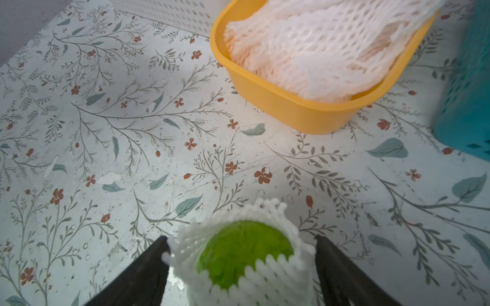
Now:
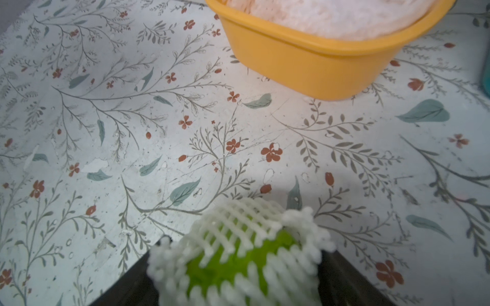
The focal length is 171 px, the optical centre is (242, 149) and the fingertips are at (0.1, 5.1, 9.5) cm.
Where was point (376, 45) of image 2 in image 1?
[343, 107]
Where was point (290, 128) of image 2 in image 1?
[279, 155]
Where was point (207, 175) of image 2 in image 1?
[208, 192]
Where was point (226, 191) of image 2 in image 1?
[223, 207]
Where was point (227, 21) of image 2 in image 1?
[229, 70]
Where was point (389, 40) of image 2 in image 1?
[354, 103]
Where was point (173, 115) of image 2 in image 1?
[180, 137]
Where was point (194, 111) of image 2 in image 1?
[198, 135]
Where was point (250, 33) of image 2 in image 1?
[248, 81]
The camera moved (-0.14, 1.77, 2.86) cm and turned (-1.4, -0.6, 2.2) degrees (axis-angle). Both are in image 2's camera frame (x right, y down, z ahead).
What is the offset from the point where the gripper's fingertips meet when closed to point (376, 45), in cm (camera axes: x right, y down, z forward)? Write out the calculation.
In image 1: (343, 107)
Lens distortion: small
Without the rotation = (343, 107) rotated by (1.4, 0.6, -2.2) degrees = (344, 98)
Parallax in y = 98 - 45 = 53 px
Pixels from centre = 98 - 149 = -51 px
Depth = (focal length · move down - pixels from centre · move ahead) / parallax = (171 · 1.77 - (-51) · 2.86) / 53 = (302.67 - (-145.86)) / 53 = 448.53 / 53 = 8.5 cm
Right of the camera ≈ 6.6 cm
Down from the camera ≈ -4.9 cm
From the fingertips = (right, down, depth) - fingertips = (6.6, -4.9, 8.5) - (0.1, 5.1, 9.5) = (6.5, -10.0, -1.0) cm
Would the fingertips close on that exact spot? no
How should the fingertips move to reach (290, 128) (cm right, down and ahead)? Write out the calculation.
In image 1: (279, 155)
Lens distortion: small
Without the rotation = (279, 155) rotated by (1.4, 0.6, -2.2) degrees = (281, 149)
Parallax in y = 149 - 128 = 21 px
Pixels from centre = 149 - 149 = 0 px
Depth = (focal length · move down - pixels from centre · move ahead) / parallax = (171 · 1.77 - 0 · 2.86) / 21 = (302.67 - 0) / 21 = 302.67 / 21 = 14.4 cm
Right of the camera = (x - centre x) · depth / focal length = (290 - 242) · 14.4 / 171 = 4.0 cm
Down from the camera = (y - centre y) · depth / focal length = (128 - 149) · 14.4 / 171 = -1.8 cm
From the fingertips = (right, down, depth) - fingertips = (4.0, -1.8, 14.4) - (0.1, 5.1, 9.5) = (3.9, -6.9, 4.9) cm
Would the fingertips close on that exact spot? no
